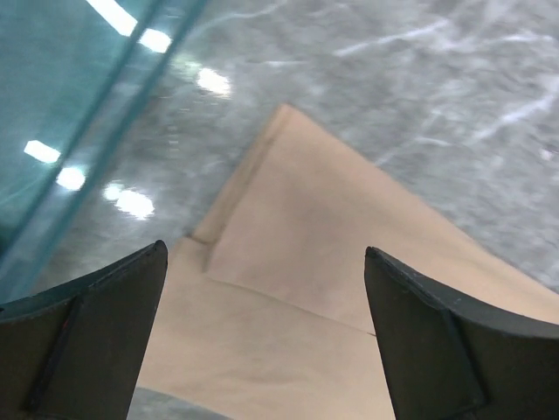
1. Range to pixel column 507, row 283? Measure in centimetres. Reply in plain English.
Estimated at 30.0 centimeters.
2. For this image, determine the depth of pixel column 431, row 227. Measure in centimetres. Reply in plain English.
Somewhere near 26.8 centimeters.
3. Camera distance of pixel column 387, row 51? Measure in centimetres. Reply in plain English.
Its depth is about 22.7 centimeters.
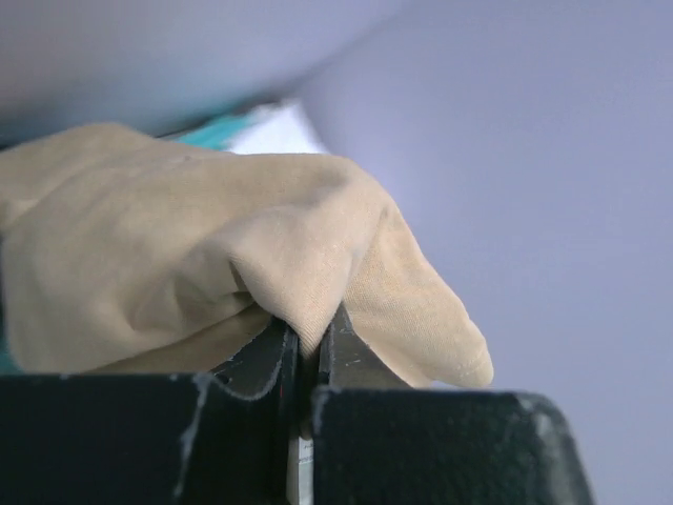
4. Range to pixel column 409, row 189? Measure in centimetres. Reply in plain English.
Estimated at 61.1 centimeters.
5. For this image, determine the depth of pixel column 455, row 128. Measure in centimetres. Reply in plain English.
Somewhere near 53.6 centimeters.
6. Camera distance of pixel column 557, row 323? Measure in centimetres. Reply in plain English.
Its depth is about 56.7 centimeters.
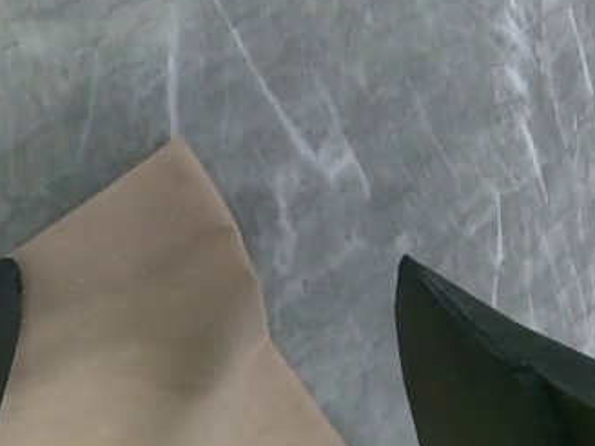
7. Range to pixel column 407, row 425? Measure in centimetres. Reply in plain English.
Estimated at 20.4 centimeters.
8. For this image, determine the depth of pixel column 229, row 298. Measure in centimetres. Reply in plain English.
Somewhere near 17.1 centimeters.
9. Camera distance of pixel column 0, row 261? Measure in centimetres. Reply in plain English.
Its depth is about 13.6 centimeters.
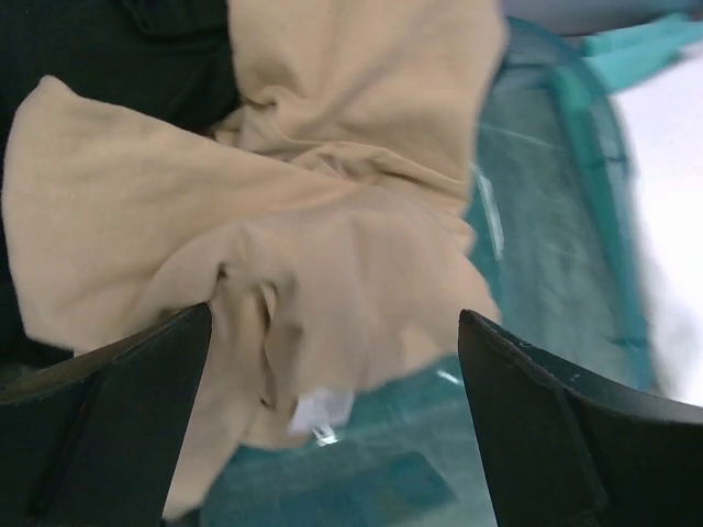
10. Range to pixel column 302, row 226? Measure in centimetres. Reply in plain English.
Estimated at 14.9 centimeters.
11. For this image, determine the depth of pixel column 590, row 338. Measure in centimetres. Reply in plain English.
Somewhere near 32.0 centimeters.
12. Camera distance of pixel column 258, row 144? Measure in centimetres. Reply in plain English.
Its depth is about 17.3 centimeters.
